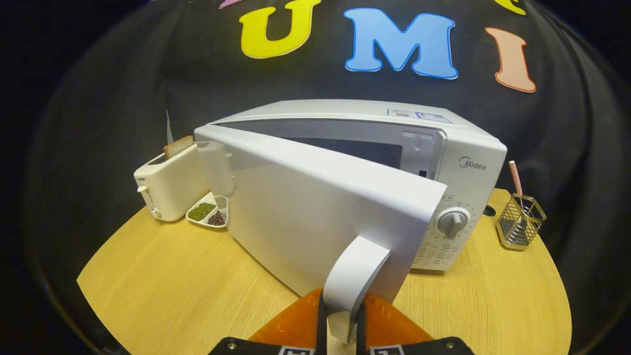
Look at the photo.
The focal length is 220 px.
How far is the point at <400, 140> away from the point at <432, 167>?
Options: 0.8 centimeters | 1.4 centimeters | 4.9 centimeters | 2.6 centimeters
4.9 centimeters

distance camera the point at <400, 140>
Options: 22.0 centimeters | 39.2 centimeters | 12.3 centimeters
22.0 centimeters

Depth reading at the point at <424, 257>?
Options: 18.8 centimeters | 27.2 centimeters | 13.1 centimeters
27.2 centimeters

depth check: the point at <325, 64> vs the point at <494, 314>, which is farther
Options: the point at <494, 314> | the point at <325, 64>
the point at <325, 64>

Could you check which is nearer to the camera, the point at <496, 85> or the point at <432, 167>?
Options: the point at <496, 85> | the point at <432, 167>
the point at <432, 167>

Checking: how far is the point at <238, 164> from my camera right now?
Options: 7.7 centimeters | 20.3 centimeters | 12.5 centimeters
20.3 centimeters

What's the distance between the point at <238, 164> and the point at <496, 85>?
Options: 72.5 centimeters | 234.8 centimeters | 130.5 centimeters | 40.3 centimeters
72.5 centimeters

